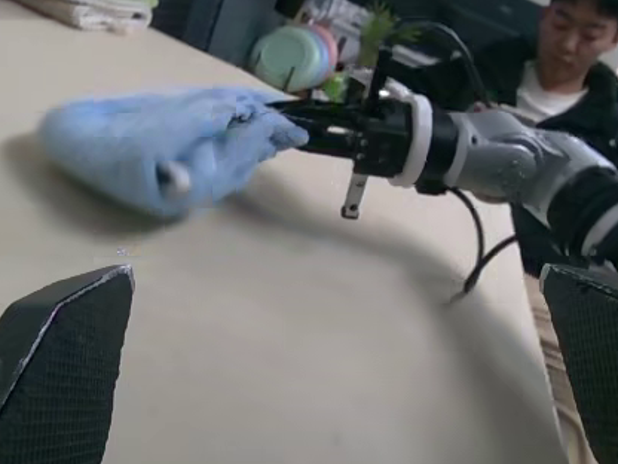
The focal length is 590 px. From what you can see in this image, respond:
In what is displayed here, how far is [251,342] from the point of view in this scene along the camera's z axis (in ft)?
0.911

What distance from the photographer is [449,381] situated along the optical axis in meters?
0.325

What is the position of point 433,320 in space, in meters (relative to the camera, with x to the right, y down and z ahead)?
(0.080, 0.057, 0.382)

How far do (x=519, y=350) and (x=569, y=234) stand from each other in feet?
0.274

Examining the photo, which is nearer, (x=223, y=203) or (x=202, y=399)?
(x=202, y=399)

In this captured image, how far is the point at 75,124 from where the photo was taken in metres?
0.322

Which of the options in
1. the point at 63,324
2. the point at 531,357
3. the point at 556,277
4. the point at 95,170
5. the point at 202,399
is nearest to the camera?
the point at 63,324

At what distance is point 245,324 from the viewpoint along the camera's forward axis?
0.949ft

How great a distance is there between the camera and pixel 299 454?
22.9 centimetres

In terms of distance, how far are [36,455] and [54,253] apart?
0.231 metres

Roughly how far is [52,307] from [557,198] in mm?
375

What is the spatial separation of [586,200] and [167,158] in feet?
0.850

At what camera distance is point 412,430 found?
27.3 cm

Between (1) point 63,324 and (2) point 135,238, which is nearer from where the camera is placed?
(1) point 63,324

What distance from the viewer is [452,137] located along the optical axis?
15.35 inches

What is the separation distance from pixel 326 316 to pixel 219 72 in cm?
51.1

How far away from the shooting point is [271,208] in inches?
16.94

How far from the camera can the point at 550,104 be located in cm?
123.8

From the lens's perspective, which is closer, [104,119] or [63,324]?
[63,324]

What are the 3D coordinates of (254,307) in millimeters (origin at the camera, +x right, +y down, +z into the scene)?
(-29, 39, 306)

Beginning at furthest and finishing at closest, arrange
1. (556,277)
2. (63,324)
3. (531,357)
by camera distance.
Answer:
1. (531,357)
2. (556,277)
3. (63,324)

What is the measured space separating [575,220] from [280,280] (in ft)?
0.627

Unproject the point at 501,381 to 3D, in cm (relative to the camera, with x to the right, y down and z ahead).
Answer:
(11.3, 8.8, 34.9)
